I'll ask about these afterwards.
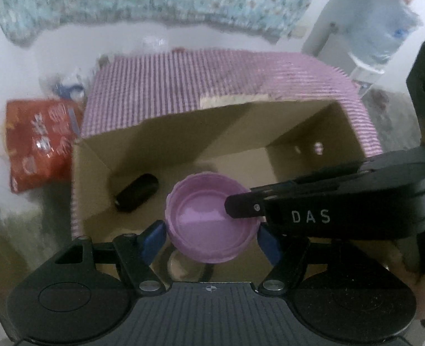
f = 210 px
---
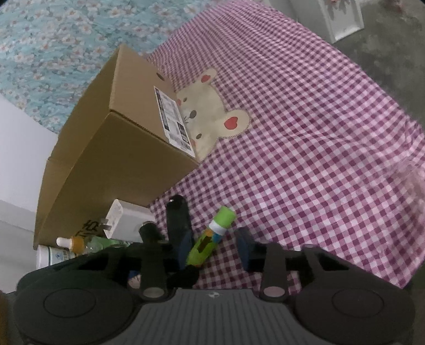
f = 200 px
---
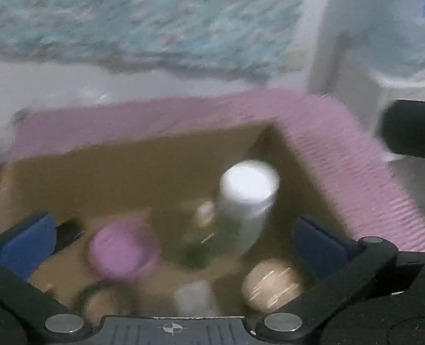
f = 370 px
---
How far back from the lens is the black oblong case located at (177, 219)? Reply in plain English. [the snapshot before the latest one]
The black oblong case located at (177, 219) has a depth from the camera of 18.6 centimeters.
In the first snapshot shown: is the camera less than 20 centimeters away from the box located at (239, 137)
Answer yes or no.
no
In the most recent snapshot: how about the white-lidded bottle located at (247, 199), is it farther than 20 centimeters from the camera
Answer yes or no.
yes
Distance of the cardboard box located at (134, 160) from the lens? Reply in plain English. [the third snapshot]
The depth at the cardboard box located at (134, 160) is 39.0 centimeters.
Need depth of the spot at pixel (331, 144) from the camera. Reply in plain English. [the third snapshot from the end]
The spot at pixel (331, 144) appears at a camera distance of 24.4 centimeters.
